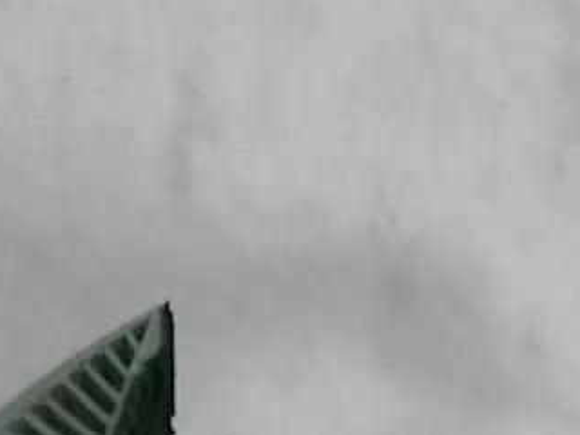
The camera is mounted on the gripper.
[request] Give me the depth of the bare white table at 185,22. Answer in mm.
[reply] 154 millimetres.
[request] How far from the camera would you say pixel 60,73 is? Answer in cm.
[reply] 15.6 centimetres.
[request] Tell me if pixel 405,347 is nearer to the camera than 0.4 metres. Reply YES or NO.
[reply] YES.
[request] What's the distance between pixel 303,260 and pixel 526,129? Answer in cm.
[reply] 4.7 centimetres.
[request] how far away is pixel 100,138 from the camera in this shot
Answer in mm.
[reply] 156 millimetres.
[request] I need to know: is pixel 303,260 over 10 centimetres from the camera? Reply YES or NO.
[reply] YES.
